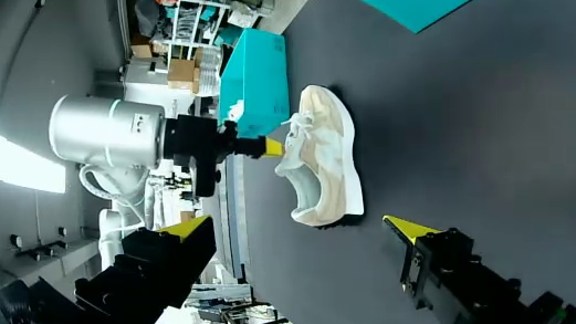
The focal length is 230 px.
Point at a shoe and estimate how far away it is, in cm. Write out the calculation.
Pixel: (316, 164)
Opposite edges: (282, 160), (352, 151)
Span in pixels = √((352 − 282)² + (160 − 151)²) = 71 px
True span ≈ 12.8 cm
Depth = focal length × true span / span in pixels = 230 × 12.8 / 71 = 41.5 cm
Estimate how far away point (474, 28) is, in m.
0.22
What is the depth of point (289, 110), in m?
0.67
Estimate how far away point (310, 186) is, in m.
0.41
